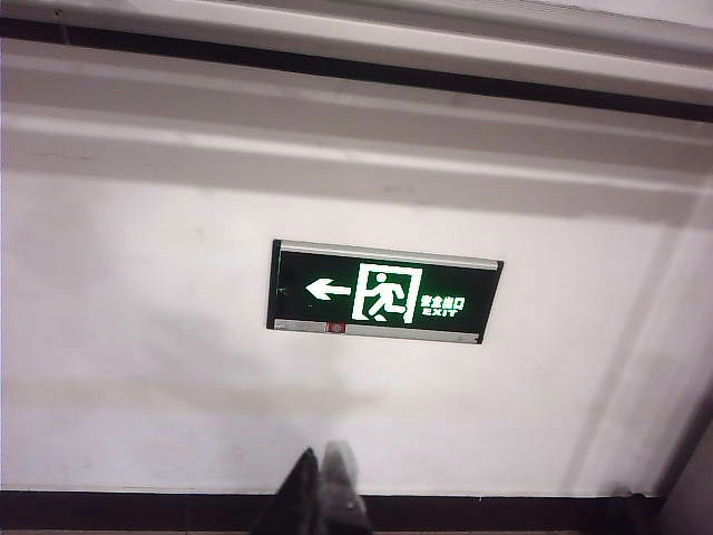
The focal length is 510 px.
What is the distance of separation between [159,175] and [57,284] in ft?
0.82

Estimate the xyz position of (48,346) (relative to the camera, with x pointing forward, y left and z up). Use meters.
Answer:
(0.841, 0.520, -0.133)

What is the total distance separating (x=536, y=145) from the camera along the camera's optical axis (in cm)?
78.1

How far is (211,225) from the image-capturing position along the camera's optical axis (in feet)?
2.56

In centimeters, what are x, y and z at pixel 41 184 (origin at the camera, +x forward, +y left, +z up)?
(72.6, 45.8, 11.6)

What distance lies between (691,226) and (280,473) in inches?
35.10

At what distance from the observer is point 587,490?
3.792 ft

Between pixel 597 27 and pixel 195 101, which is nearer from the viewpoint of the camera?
pixel 597 27

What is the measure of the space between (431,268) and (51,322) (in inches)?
24.63

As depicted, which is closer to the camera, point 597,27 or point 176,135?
point 597,27

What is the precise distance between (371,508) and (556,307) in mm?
587

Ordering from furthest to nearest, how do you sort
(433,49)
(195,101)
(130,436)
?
(130,436) > (195,101) > (433,49)

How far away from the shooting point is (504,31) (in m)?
0.40

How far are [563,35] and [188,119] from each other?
1.658 ft

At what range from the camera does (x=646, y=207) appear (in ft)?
2.79

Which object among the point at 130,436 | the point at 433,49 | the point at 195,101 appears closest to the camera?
the point at 433,49

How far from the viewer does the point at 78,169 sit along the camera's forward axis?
723 millimetres

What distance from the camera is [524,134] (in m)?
0.77

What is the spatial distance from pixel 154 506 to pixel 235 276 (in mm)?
553

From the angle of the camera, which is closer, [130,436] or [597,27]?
[597,27]

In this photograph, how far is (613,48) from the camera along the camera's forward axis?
40.8 centimetres

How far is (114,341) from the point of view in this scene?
851 mm

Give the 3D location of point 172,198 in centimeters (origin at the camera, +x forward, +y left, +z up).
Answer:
(75.6, 28.4, 10.0)
